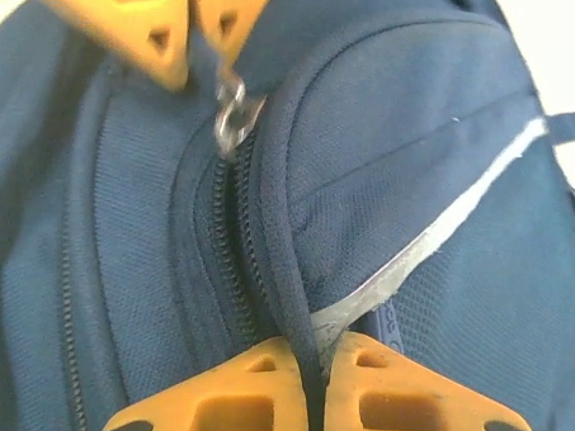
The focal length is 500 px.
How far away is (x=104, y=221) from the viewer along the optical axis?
4.54 inches

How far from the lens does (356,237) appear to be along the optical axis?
105 mm

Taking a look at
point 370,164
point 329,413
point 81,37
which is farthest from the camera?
point 81,37

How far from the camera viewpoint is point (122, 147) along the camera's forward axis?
0.120 m

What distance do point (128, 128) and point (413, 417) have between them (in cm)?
8.9

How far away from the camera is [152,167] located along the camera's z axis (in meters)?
0.119

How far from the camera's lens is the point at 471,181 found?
0.135 meters

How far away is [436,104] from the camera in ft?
0.440

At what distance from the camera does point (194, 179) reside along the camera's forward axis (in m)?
0.116

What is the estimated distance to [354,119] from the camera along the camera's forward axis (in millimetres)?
114

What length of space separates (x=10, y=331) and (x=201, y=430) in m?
0.075

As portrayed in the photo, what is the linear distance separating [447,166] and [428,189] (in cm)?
1.3

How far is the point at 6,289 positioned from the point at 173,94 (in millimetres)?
62

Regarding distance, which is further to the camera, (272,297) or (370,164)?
(370,164)

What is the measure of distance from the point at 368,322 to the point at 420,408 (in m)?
0.031

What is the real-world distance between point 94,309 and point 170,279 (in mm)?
17

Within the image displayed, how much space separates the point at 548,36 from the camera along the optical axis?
1.344ft

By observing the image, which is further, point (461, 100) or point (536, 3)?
point (536, 3)

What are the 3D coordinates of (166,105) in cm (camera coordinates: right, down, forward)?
(-2.9, -2.7, 12.2)

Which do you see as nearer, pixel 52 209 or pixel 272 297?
pixel 272 297

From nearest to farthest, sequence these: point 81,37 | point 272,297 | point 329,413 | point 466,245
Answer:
point 329,413 → point 272,297 → point 81,37 → point 466,245

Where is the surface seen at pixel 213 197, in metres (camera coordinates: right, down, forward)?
(-0.016, -0.004, 0.112)

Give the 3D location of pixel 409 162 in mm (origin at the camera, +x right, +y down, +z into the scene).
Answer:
(30, -13, 122)
